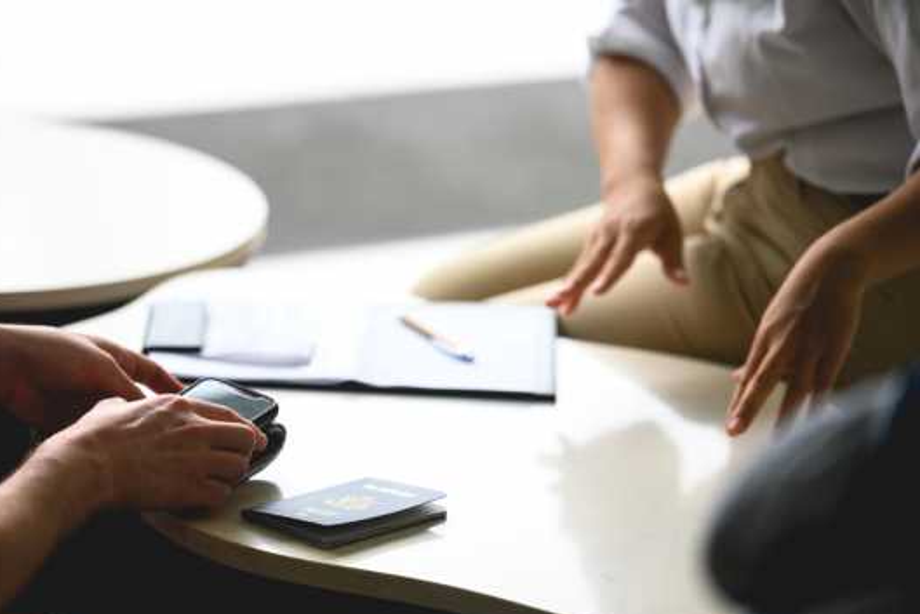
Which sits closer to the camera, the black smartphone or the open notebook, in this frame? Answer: The black smartphone.
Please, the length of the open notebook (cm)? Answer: 39 centimeters.
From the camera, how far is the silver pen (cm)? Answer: 151 centimeters.
